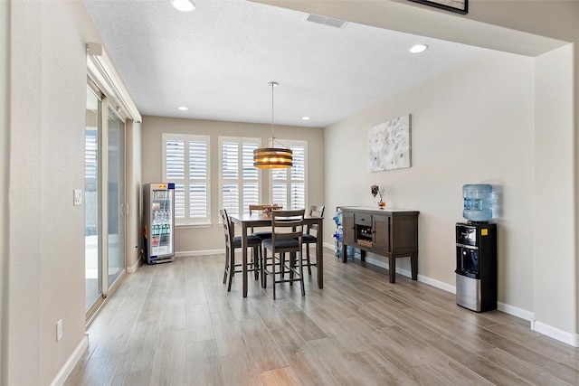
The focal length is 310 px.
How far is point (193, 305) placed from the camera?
3.40 m

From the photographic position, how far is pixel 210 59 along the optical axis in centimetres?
346

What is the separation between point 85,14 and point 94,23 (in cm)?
22

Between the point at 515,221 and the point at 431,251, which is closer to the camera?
the point at 515,221

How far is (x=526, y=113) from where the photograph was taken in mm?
2977

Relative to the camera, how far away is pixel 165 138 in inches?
237

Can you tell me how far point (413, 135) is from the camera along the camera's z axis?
4.39m

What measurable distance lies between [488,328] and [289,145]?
5.03 metres

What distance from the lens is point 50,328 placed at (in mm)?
1853

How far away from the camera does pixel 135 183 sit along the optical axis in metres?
5.16

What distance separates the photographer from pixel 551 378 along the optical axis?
2016 mm

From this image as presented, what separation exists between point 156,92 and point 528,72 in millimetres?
4568

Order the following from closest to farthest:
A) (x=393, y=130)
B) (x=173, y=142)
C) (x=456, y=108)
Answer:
(x=456, y=108) < (x=393, y=130) < (x=173, y=142)

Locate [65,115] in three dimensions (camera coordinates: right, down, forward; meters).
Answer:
(-1.50, -0.52, 2.07)

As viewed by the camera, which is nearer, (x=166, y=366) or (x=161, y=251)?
(x=166, y=366)

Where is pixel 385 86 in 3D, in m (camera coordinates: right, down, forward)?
(1.37, -1.52, 4.39)

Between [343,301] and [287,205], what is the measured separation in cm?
359

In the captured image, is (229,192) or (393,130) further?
(229,192)

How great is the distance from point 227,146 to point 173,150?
1061mm

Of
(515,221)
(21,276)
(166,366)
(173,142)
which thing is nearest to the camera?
(21,276)

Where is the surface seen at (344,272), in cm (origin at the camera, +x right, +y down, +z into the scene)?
(84, 122, 473)

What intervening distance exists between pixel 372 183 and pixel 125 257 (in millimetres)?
4172

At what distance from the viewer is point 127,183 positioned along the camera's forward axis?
15.9 ft
